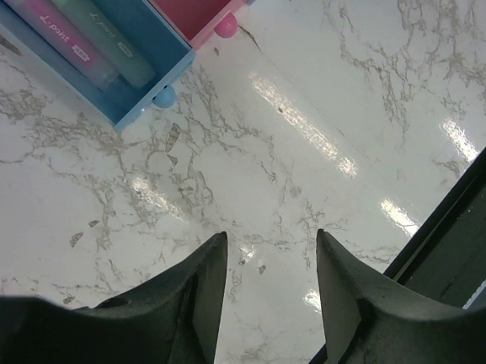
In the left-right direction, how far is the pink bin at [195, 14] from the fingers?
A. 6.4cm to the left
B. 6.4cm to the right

A

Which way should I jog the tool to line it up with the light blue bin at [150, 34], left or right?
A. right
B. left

B

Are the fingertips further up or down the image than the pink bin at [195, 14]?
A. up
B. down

B

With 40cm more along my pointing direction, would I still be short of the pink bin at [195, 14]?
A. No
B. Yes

A

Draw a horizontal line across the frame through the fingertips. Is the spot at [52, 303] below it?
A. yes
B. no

A

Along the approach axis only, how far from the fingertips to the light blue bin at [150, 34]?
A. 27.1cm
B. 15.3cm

B

